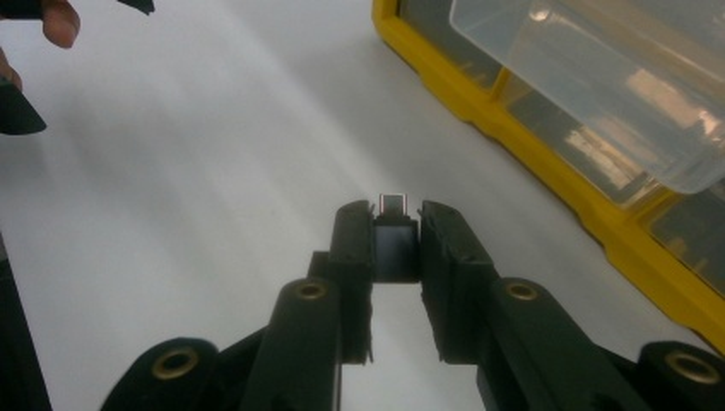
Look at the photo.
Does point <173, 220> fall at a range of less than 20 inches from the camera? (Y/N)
Y.
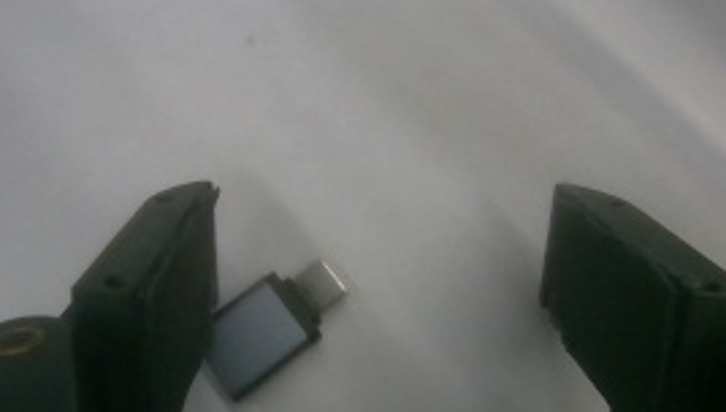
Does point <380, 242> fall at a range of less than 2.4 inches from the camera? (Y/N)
N.
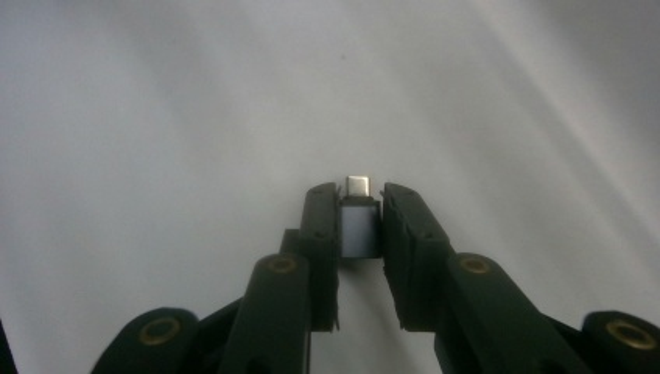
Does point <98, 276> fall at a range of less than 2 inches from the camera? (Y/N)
N.
